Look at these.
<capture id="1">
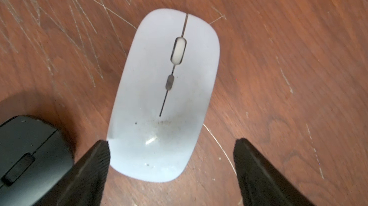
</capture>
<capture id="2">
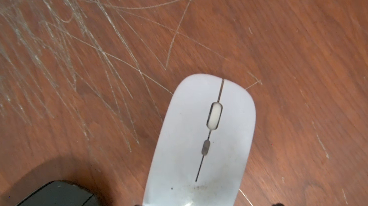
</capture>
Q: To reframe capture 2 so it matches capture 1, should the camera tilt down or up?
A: Down
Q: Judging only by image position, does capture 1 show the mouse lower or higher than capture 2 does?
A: Higher
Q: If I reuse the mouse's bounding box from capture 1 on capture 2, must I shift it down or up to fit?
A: Down
